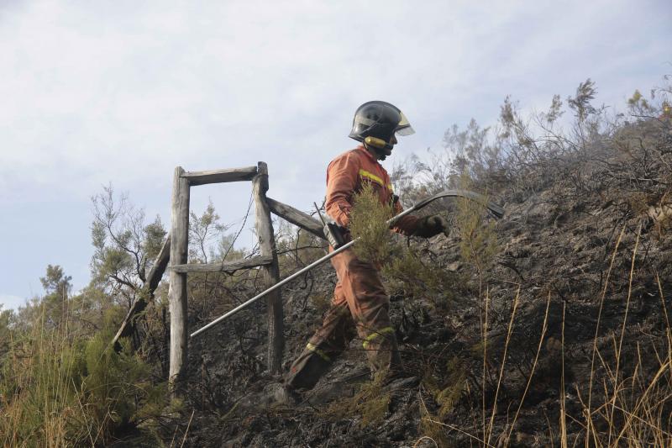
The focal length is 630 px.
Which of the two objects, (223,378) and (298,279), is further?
(298,279)

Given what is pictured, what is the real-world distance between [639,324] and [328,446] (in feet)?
7.58

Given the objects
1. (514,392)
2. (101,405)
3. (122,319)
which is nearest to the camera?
(514,392)

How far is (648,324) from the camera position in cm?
429

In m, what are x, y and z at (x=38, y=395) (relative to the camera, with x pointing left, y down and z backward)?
(2.21, 1.27, -4.64)

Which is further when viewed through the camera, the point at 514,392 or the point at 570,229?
the point at 570,229

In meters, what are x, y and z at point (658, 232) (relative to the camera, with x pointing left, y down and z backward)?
(-2.75, 0.07, -5.32)

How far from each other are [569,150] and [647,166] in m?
2.29

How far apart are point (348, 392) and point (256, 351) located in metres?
2.05

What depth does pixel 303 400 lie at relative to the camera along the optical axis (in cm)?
490

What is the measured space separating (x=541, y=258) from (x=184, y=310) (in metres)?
3.60

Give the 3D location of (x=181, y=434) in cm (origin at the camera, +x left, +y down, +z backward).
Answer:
(121, 165, -491)

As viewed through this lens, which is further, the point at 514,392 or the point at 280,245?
the point at 280,245

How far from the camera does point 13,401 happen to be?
471 cm

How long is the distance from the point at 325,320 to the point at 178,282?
7.25 feet

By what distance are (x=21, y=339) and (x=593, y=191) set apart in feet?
19.1

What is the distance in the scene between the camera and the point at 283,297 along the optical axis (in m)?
7.66

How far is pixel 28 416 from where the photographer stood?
459cm

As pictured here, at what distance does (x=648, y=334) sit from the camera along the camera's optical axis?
164 inches

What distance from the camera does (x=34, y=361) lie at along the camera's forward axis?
5.14 m

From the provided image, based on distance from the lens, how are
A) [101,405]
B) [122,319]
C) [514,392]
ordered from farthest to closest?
[122,319] > [101,405] > [514,392]

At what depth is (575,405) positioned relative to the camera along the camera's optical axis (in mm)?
3617

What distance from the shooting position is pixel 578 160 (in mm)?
7957
